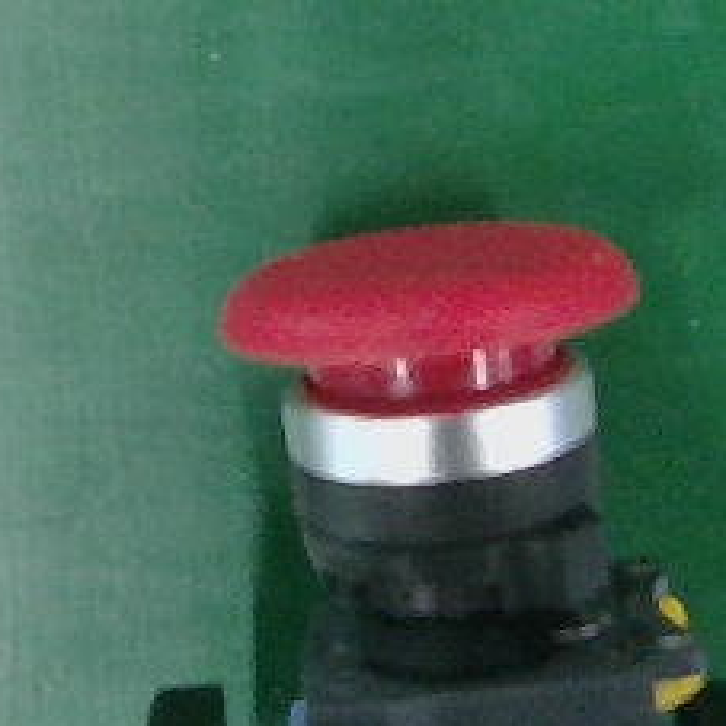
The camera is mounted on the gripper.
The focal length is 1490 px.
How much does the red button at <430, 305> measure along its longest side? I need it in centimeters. About 4.1 centimeters.
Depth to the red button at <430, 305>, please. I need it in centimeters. It's roughly 13.9 centimeters from the lens.
